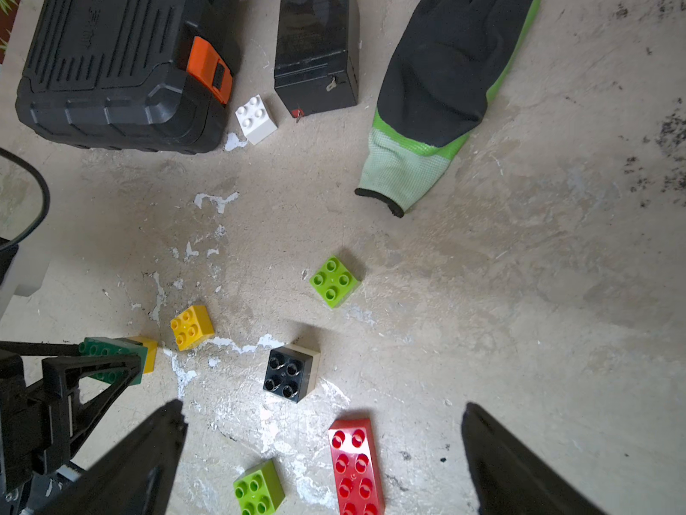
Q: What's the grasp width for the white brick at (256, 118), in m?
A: 0.031 m.
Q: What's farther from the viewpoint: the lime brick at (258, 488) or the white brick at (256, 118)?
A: The white brick.
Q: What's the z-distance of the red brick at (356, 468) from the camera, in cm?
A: 21.9 cm.
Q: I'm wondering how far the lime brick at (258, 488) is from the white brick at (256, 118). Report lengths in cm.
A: 32.0 cm.
